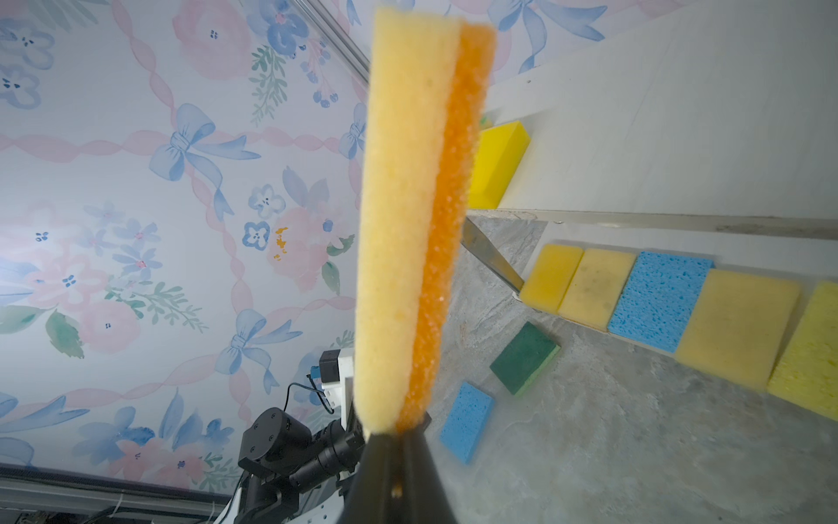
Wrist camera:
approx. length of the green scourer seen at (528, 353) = 4 in
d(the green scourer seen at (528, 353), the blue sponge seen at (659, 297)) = 9 in
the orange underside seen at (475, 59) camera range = 2 in
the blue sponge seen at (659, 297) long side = 5 in
